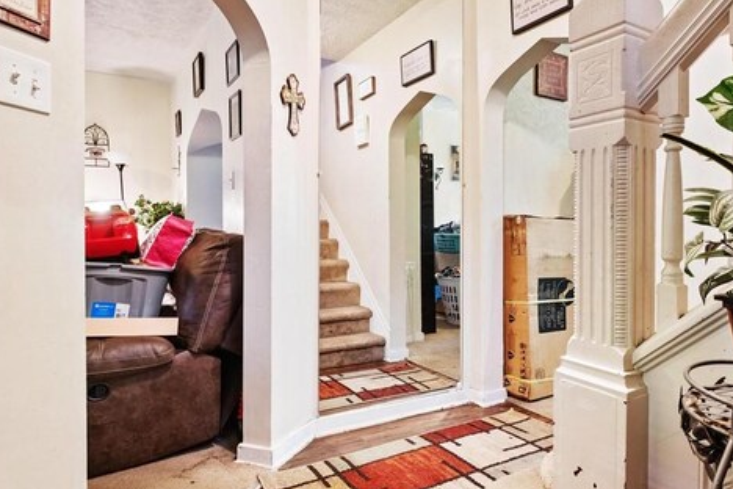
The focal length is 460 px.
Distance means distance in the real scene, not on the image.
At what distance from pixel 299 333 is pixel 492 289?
1.26m

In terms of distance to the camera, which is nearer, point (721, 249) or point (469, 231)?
point (721, 249)

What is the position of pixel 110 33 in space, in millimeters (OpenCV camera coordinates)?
(-2396, -1980, 4349)

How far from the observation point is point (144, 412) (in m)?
2.05

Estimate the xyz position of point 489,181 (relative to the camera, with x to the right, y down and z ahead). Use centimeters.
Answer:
(76, -39, 280)

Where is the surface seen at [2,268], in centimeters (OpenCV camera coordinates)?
(-81, 5, 106)

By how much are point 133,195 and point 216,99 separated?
2.28 meters

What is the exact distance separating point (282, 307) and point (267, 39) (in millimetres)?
1181

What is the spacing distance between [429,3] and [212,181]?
3426 millimetres

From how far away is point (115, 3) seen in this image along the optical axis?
3.77 m

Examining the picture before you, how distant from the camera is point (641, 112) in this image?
883 millimetres

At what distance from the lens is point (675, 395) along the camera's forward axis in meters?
0.85

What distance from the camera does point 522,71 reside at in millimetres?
2641

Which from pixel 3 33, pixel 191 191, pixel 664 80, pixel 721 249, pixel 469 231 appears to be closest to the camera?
pixel 721 249

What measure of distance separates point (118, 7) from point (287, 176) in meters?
2.90

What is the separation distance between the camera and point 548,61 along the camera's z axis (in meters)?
3.28

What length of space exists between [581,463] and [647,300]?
359 millimetres

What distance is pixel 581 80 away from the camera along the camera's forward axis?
95 centimetres

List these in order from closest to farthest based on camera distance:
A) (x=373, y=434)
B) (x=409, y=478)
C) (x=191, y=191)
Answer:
(x=409, y=478) → (x=373, y=434) → (x=191, y=191)

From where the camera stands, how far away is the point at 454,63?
114 inches

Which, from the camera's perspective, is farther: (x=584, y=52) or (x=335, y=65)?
(x=335, y=65)

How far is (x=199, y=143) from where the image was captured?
508 cm

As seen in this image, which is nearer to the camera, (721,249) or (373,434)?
(721,249)
